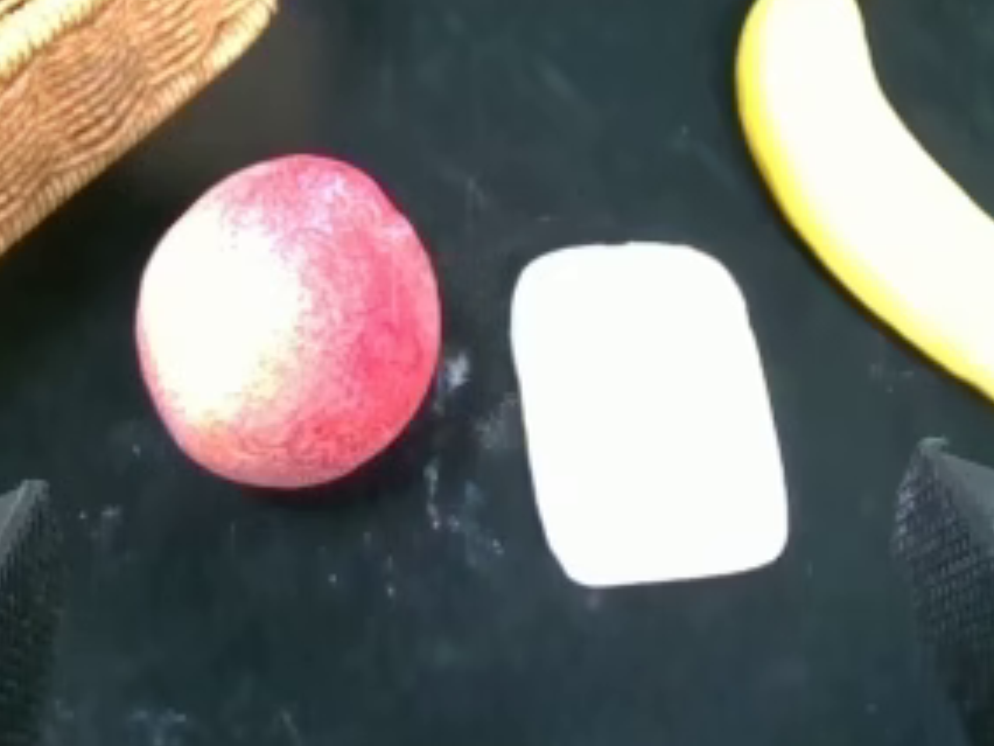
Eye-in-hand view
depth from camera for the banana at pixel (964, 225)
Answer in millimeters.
Close to 289 mm.
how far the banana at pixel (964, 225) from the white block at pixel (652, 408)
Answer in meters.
Roughly 0.094 m.
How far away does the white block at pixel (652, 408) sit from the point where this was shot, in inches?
11.2 in, roughly.
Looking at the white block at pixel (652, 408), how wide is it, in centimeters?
Close to 6.4 cm.
